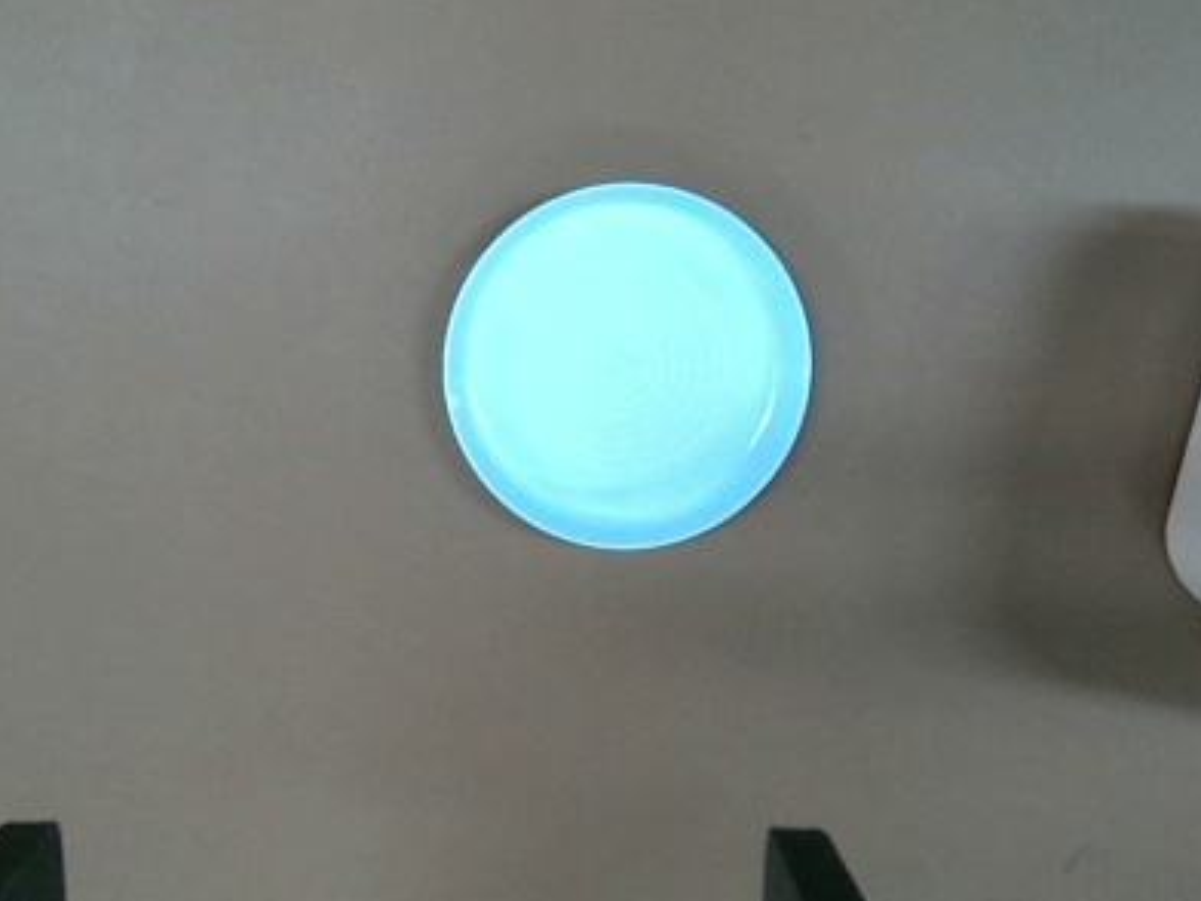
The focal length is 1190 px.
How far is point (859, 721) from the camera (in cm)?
64.5
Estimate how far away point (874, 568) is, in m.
0.634
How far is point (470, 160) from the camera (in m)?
0.607
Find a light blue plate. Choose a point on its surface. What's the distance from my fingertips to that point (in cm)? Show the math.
Where the fingertips would meet: at (413, 894), depth ≈ 16.4 cm
Light blue plate: at (632, 332), depth ≈ 61.1 cm
Ahead = object depth − fingertip depth = 61.1 − 16.4 = 44.7 cm
Right of the fingertips ≈ 8.5 cm
Down from the fingertips ≈ -12.0 cm
Distance = √(ahead² + right² + down²) = √(44.7² + 8.5² + (-12.0)²) = 47.1 cm
